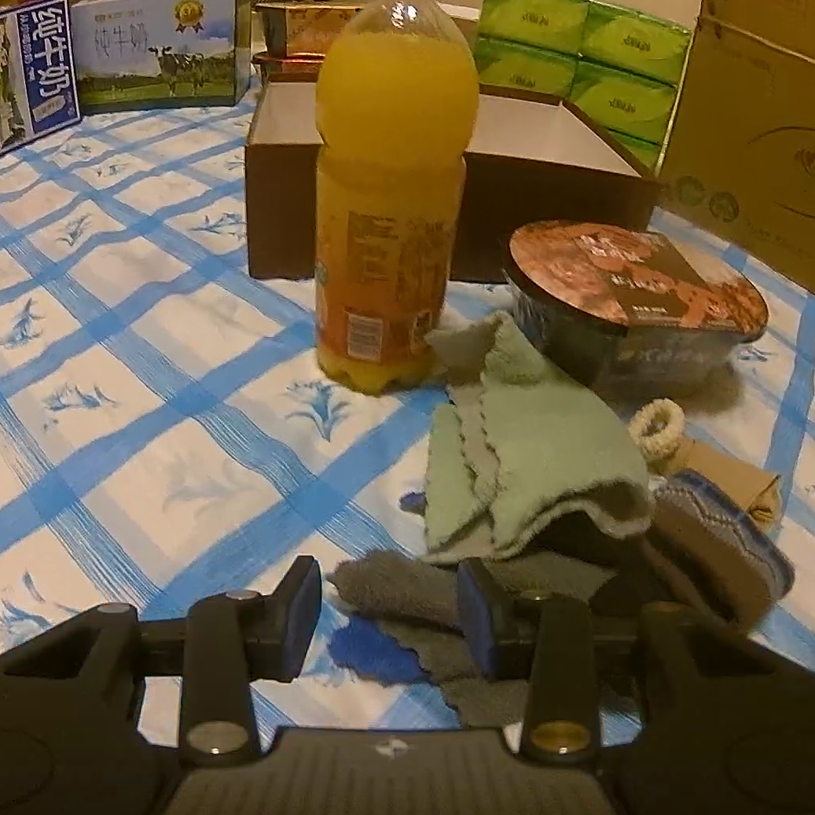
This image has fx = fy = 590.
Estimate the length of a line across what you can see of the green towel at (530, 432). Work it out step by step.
True span ≈ 11.7 cm
Edges: (429, 442), (622, 424)
Span in the image = √((622 − 429)² + (442 − 424)²) = 194 px
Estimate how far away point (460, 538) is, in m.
0.288
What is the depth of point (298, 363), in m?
0.400
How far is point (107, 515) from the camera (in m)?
0.297
